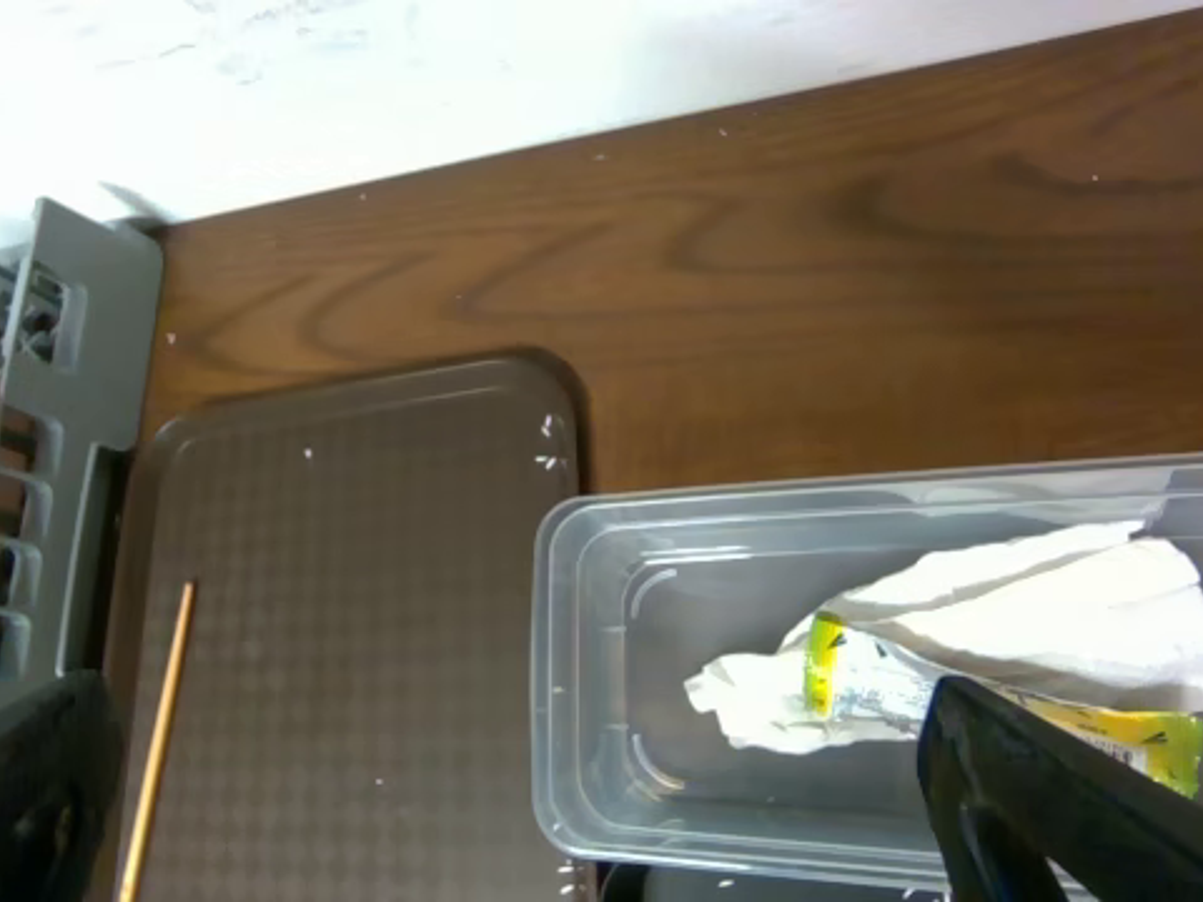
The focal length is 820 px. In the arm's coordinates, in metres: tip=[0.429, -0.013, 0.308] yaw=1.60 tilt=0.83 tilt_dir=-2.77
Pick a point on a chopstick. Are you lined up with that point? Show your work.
Chopstick: at (184, 615)
Where the gripper would land if it went straight down: (747, 739)
Gap right in the image: about -0.324 m
Gap up in the image: about 0.068 m
Image right, in the arm's axes = (cos(yaw), sin(yaw)) = (cos(1.60), sin(1.60)) = (-0.029, 1.000)
Image up, in the arm's axes = (-sin(yaw), cos(yaw)) = (-1.000, -0.029)
Move = gap right * image right + gap up * image up = -0.324 * (-0.029, 1.000) + 0.068 * (-1.000, -0.029) = (-0.059, -0.326) m
Target = tip + move = (0.429, -0.013) + (-0.059, -0.326) = (0.370, -0.339) m
Distance to move = sqrt((-0.059)^2 + (-0.326)^2) = 0.331 m
Lined up (within 0.02 m)? 0.331 >= 0.02, so no
